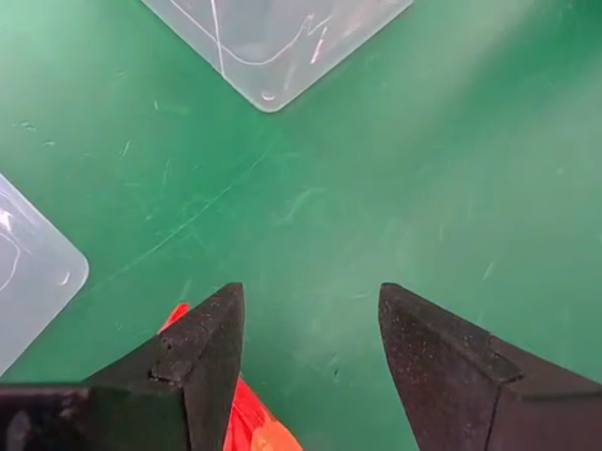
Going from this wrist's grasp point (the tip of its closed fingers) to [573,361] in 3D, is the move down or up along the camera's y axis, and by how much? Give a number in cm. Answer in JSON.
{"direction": "down", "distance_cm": 4.3}

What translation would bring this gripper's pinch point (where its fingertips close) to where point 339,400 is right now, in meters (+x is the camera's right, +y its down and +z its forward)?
(0.013, 0.055, 0.065)

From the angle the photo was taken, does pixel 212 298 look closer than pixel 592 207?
Yes

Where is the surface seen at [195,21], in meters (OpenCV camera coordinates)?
(-0.059, -0.113, 0.222)

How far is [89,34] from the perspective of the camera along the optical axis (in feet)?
0.694

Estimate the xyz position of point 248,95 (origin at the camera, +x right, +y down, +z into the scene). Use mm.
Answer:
(-28, -69, 214)

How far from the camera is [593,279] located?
0.210 m

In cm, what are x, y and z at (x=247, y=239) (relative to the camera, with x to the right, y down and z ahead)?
(-2.5, 0.7, 19.0)

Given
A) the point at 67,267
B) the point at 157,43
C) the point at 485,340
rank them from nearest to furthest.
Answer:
1. the point at 485,340
2. the point at 67,267
3. the point at 157,43

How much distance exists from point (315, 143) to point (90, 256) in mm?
121

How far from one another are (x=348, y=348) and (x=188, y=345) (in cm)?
12.5

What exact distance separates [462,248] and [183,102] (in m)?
0.159

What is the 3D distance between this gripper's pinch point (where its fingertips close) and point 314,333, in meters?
0.077

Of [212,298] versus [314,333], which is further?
[314,333]

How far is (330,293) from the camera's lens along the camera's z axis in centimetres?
18.8

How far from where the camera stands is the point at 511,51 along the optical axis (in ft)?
0.811

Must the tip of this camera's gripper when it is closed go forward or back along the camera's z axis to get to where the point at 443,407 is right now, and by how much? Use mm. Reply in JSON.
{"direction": "back", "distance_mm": 35}

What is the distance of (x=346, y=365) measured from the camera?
0.589 ft

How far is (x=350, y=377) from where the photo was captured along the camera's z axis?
17.8cm

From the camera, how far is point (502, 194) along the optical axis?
0.217m

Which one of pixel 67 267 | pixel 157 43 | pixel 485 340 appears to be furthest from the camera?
pixel 157 43

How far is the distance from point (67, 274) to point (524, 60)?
0.273 m

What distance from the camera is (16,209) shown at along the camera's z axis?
0.581ft

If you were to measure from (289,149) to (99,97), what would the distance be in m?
0.101

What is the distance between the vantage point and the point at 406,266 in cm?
19.7

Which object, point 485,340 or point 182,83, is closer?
point 485,340

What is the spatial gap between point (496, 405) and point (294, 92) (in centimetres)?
18.8
